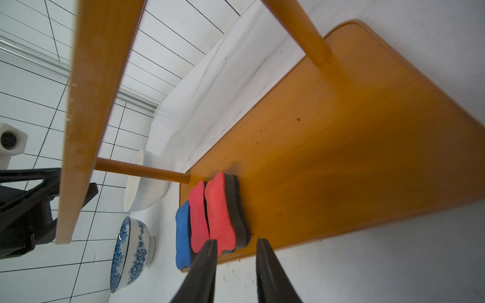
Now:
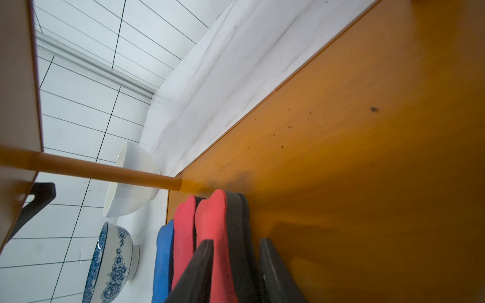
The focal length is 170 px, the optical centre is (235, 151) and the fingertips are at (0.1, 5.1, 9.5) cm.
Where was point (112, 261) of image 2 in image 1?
[136, 245]
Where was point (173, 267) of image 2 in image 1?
[191, 229]
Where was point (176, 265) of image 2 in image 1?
[193, 227]
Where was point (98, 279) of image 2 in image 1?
[126, 259]
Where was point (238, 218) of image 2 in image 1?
[232, 189]
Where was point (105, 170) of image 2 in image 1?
[137, 168]
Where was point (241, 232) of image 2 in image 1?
[235, 197]
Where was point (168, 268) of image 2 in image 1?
[187, 231]
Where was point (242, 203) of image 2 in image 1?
[234, 180]
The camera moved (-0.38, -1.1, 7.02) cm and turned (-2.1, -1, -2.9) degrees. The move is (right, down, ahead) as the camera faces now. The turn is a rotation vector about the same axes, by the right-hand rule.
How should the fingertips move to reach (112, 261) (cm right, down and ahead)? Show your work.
In image 1: (136, 245)
Lens distortion: small
With the camera's turn undone = (136, 245) rotated by (2.1, 1, 2.9) degrees = (137, 231)
Parallax in y = 231 - 261 = -30 px
Pixels from centre = 231 - 151 = 80 px
Depth = (focal length * move down - pixels from centre * move ahead) / parallax = (170 * (-1.1) - 80 * 7.02) / (-30) = (-187 - 561.6) / (-30) = -748.6 / (-30) = 25.0 cm
Right of the camera ~ -18.2 cm
Down from the camera ~ 15.1 cm
Offset = (right, down, depth) - fingertips = (-18.2, 15.1, 25.0) - (0.1, 5.1, 9.5) = (-18.3, 10.0, 15.5) cm
Is that point where the fingertips would close? no
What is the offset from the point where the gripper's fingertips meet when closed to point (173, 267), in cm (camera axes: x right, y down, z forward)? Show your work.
In image 1: (191, 229)
Lens distortion: small
With the camera's turn undone = (191, 229) rotated by (2.1, 1, 2.9) degrees = (191, 219)
Parallax in y = 219 - 267 = -48 px
Pixels from centre = 219 - 151 = 68 px
Depth = (focal length * move down - pixels from centre * move ahead) / parallax = (170 * (-1.1) - 68 * 7.02) / (-48) = (-187 - 477.36) / (-48) = -664.36 / (-48) = 13.8 cm
Right of the camera ~ -5.0 cm
Down from the camera ~ 8.7 cm
Offset = (right, down, depth) - fingertips = (-5.0, 8.7, 13.8) - (0.1, 5.1, 9.5) = (-5.1, 3.6, 4.3) cm
Is that point where the fingertips would close? no
